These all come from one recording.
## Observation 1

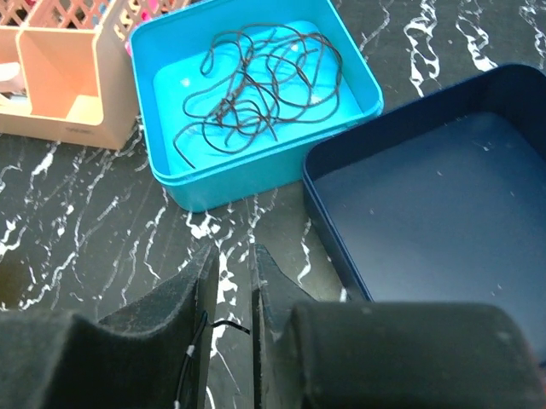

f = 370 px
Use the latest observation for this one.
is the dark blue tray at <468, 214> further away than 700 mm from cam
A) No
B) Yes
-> A
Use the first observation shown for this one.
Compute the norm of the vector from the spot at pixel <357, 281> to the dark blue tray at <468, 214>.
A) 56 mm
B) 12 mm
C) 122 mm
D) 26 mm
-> C
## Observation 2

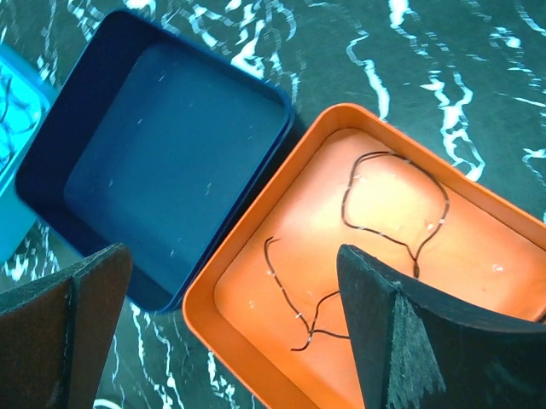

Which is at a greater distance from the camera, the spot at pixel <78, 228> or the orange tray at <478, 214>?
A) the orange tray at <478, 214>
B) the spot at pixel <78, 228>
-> B
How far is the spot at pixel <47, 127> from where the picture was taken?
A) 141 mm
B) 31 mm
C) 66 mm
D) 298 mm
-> D
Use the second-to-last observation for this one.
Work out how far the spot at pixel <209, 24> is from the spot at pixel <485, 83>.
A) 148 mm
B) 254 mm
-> B
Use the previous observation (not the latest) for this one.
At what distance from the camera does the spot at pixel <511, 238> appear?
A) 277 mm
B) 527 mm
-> A
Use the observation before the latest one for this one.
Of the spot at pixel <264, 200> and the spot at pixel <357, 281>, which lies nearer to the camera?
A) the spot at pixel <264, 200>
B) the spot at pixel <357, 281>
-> B
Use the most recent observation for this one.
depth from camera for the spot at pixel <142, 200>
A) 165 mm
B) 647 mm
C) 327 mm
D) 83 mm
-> C
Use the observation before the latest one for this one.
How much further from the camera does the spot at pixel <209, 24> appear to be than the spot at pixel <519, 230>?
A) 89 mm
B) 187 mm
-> A
